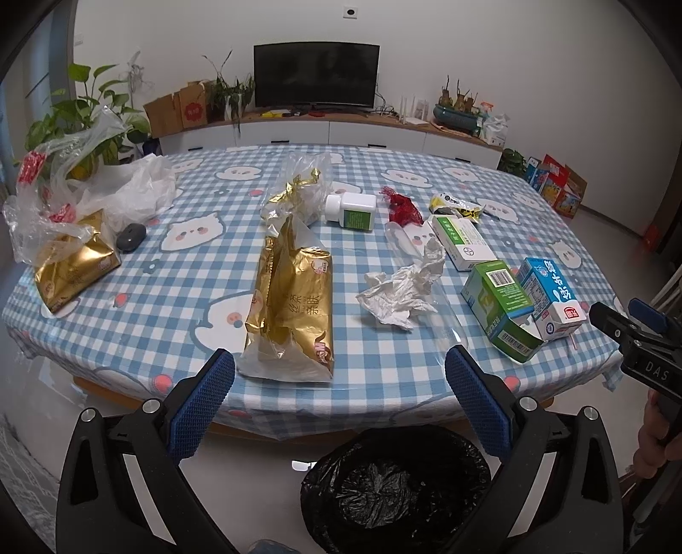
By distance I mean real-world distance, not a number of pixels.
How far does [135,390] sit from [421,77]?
6.085 ft

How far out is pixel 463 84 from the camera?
3.964 ft

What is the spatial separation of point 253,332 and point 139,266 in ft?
0.854

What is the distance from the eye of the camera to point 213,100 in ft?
3.735

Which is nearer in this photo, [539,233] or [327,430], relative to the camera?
[327,430]

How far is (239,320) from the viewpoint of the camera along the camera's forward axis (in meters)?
0.248

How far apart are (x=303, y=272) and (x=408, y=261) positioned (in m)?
0.132

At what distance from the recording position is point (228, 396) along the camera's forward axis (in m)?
0.195

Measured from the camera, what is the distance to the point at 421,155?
2.001ft

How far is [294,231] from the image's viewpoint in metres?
0.280

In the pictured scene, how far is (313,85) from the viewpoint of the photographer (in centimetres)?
122.5

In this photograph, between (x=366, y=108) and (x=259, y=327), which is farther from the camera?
(x=366, y=108)

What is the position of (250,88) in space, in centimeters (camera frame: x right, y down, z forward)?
(-53.1, -115.2, 120.3)

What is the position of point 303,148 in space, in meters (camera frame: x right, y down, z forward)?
(-0.086, -0.318, 0.578)

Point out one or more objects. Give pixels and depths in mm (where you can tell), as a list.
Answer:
- table [179,273]: 284 mm
- clear plastic tube [447,321]
- gold foil bag [294,307]: 250 mm

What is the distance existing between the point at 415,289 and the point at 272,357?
0.153 metres

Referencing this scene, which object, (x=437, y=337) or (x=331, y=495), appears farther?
(x=331, y=495)

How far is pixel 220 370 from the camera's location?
0.304 ft
